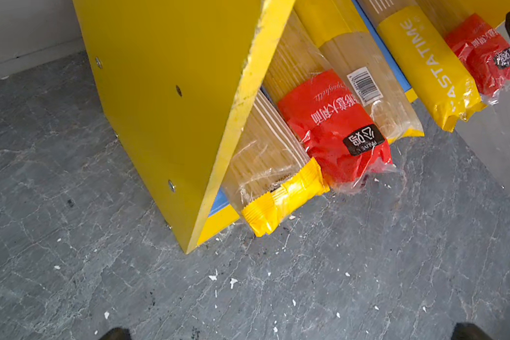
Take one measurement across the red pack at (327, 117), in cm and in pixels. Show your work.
Actual span: about 9.8 cm
Endpoints: (303, 82), (365, 174)
Span in pixels = sqrt((365 - 303)^2 + (174 - 82)^2) = 111 px
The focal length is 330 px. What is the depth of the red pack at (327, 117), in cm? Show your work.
Depth = focal length * actual span / span in pixels = 330 * 9.8 / 111 = 29.1 cm
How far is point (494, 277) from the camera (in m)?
0.54
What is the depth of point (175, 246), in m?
0.39
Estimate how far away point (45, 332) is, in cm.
31.9
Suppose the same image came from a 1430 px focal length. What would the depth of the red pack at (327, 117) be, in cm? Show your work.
Depth = focal length * actual span / span in pixels = 1430 * 9.8 / 111 = 126.3 cm
